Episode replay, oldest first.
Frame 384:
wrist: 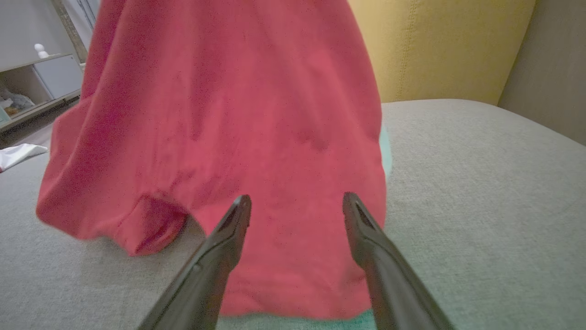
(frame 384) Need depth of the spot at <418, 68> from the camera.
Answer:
Depth: 50.7 centimetres.
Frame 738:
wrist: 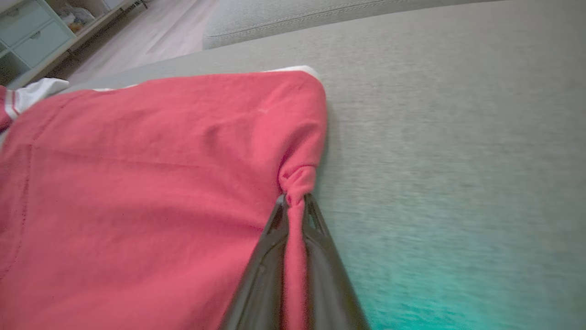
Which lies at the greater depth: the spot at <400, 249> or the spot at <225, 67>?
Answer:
It's the spot at <225, 67>.
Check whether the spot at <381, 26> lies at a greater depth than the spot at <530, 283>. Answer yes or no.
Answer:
yes
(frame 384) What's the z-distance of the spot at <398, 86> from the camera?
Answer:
Roughly 54.5 centimetres from the viewpoint.
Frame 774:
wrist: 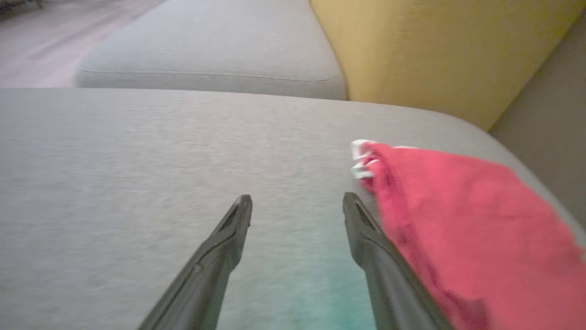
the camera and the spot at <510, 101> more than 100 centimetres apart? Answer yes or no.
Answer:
no
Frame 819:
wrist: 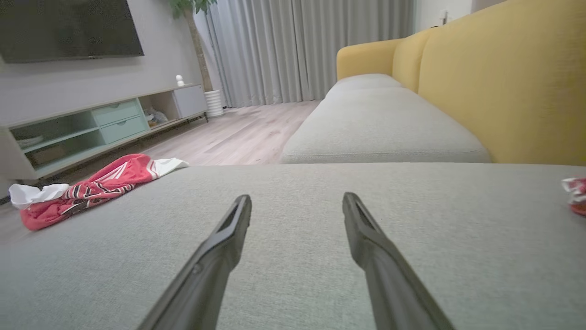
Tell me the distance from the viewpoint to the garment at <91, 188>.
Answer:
Its depth is about 44.0 centimetres.
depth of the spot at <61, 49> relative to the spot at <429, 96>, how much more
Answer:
It's 56.2 centimetres deeper.
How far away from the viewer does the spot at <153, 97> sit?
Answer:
I'd say 260.1 centimetres.
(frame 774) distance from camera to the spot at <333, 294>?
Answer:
The camera is 13.4 centimetres from the spot at <333, 294>.
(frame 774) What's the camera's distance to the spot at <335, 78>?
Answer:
Its depth is about 48.3 centimetres.
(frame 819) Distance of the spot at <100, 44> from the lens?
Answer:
200.3 centimetres, roughly.
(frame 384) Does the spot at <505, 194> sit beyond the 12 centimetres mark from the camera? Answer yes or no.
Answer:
yes
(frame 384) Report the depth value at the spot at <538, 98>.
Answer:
About 48.4 centimetres.
